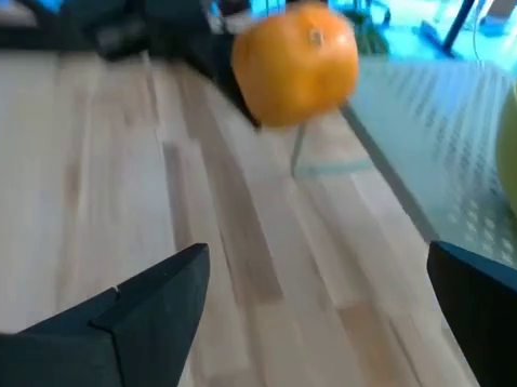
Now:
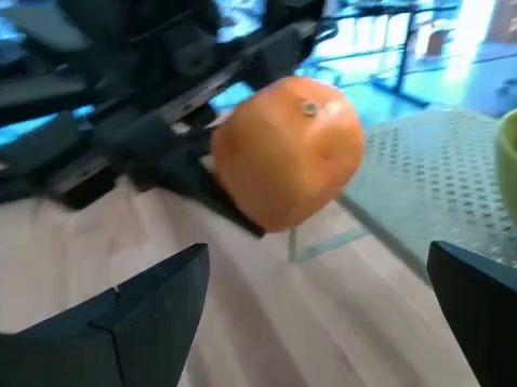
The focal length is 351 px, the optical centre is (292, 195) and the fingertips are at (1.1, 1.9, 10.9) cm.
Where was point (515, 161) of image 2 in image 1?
out of view
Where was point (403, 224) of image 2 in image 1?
[404, 162]
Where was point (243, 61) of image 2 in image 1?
out of view
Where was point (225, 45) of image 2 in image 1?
out of view
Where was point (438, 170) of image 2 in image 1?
[450, 119]
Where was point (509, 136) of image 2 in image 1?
out of view
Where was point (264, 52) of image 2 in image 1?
out of view
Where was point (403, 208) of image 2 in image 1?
[408, 147]
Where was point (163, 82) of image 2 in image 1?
out of view
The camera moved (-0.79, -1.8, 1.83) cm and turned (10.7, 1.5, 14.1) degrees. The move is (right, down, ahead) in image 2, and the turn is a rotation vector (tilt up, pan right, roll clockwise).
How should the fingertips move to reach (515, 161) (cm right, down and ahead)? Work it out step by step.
In image 1: out of view, so can't triangulate
Estimated depth ~ 16.4 cm
Right of the camera = (x - centre x) * depth / focal length = (515 - 292) * 16.4 / 351 = 10.4 cm
Down from the camera = (y - centre y) * depth / focal length = (161 - 195) * 16.4 / 351 = -1.6 cm
From the fingertips = (right, down, depth) - fingertips = (10.4, -1.6, 16.4) - (1.1, 1.9, 10.9) = (9.3, -3.5, 5.5) cm
Is that point where the fingertips would close? no
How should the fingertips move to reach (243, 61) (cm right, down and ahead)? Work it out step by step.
In image 1: out of view, so can't triangulate
Estimated depth ~ 19.4 cm
Right of the camera = (x - centre x) * depth / focal length = (243 - 292) * 19.4 / 351 = -2.7 cm
Down from the camera = (y - centre y) * depth / focal length = (61 - 195) * 19.4 / 351 = -7.4 cm
From the fingertips = (right, down, depth) - fingertips = (-2.7, -7.4, 19.4) - (1.1, 1.9, 10.9) = (-3.8, -9.3, 8.5) cm
Is that point where the fingertips would close? no
